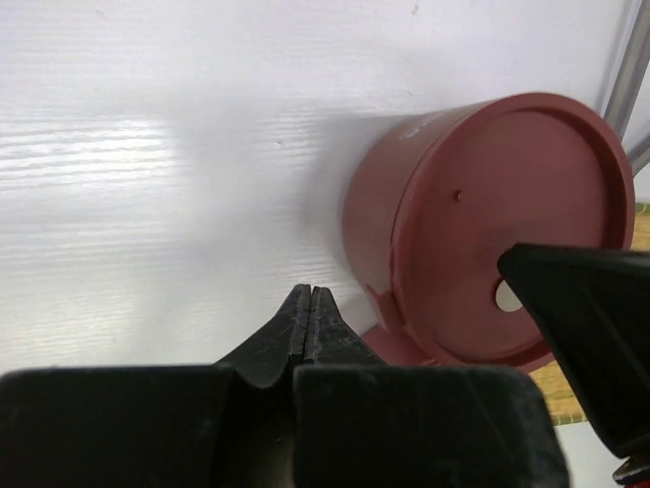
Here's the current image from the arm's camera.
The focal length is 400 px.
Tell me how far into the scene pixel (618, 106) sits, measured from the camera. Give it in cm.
29.9 centimeters.
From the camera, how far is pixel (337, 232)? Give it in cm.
26.8 centimeters.
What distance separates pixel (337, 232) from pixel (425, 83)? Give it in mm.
113 millimeters.
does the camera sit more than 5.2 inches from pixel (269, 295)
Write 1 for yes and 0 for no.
1
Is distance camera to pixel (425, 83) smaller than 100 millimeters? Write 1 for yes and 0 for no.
0
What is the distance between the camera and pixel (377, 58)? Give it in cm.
24.7 centimeters.
